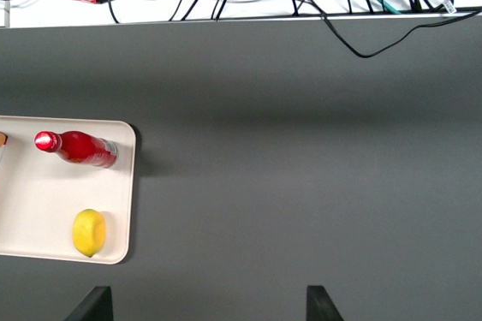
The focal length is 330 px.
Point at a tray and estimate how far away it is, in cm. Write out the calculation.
Pixel: (38, 191)
Endpoints: (38, 258), (45, 118)
Size in the image = √((45 - 38)² + (258 - 118)²) = 140 px
Real size ≈ 26.9 cm
Distance = focal length · real size / size in the image = 330 · 26.9 / 140 = 63.4 cm
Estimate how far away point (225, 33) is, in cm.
61.7
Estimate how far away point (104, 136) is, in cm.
62.6
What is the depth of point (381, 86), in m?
0.59
